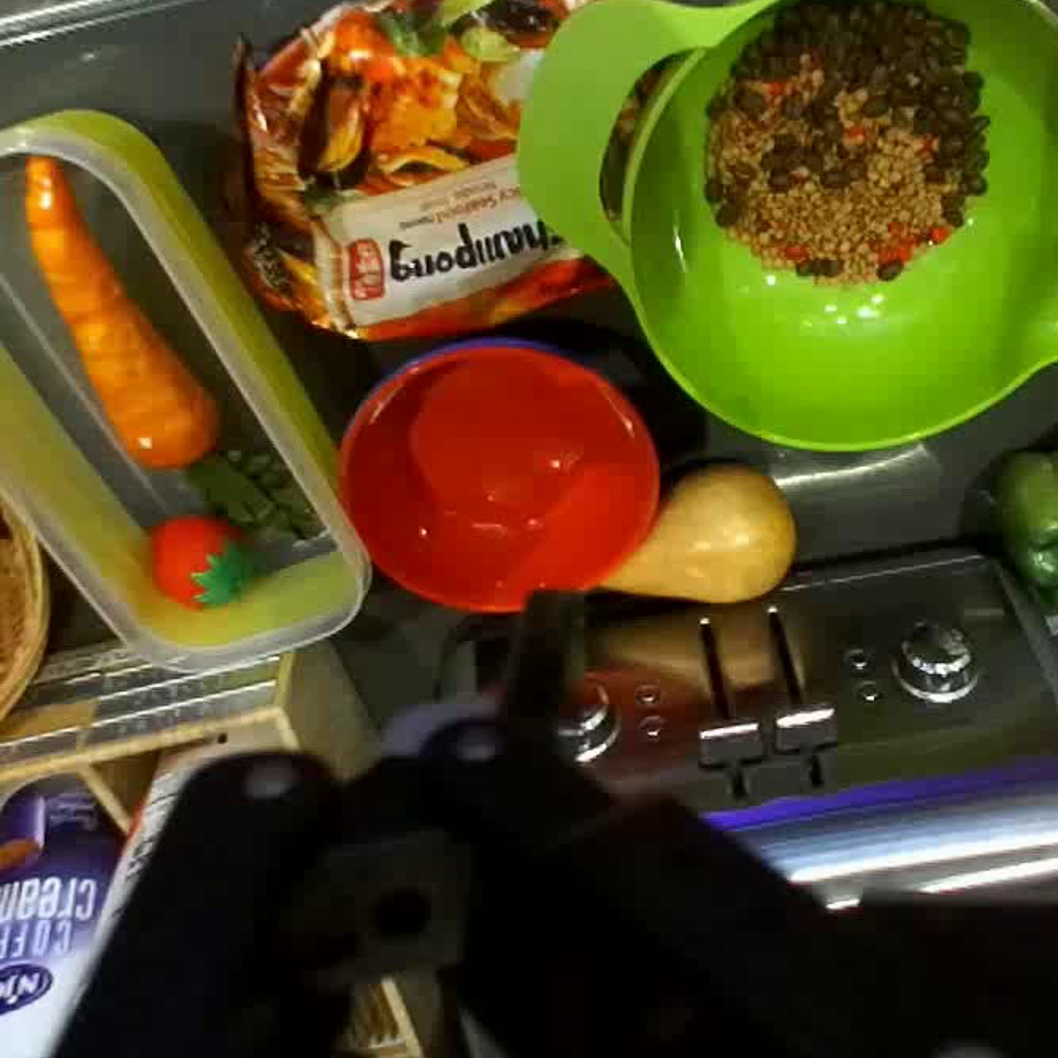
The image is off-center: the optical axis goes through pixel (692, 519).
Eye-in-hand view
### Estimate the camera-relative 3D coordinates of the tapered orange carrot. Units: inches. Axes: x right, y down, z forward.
(-8.8, -2.7, 18.2)

